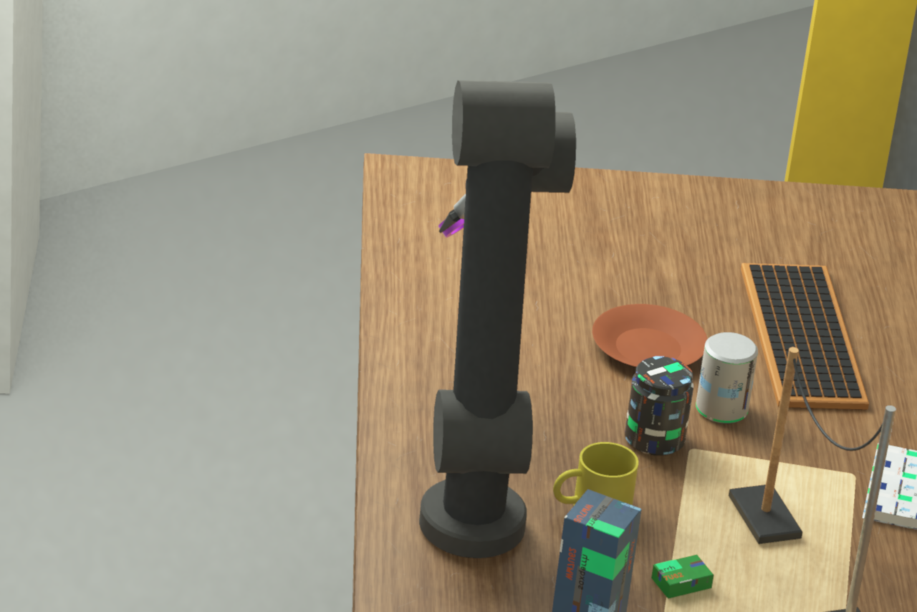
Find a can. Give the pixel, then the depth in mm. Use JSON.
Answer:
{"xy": [726, 378], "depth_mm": 4351}

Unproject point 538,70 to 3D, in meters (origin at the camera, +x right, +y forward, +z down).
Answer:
(0.180, 7.096, -0.531)

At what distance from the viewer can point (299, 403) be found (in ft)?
19.531

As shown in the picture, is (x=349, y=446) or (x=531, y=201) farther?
(x=349, y=446)

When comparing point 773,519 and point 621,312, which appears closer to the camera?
point 773,519

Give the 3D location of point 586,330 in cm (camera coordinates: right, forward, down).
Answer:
(18.6, 456.6, 3.6)

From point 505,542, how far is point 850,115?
2073 mm

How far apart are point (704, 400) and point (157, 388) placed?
5.950ft

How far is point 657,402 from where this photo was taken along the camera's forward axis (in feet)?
13.998

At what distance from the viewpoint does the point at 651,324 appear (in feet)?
15.030

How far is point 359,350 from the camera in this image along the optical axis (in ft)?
14.688

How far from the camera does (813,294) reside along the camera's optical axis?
4669 millimetres

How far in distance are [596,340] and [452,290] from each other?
249 mm

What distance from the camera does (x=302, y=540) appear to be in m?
5.603

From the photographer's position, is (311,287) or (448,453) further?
(311,287)

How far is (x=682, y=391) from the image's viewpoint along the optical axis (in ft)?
14.007

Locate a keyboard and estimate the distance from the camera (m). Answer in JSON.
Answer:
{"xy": [807, 327], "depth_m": 4.593}

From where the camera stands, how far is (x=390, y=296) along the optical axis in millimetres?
4597

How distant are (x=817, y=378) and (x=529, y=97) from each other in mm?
820
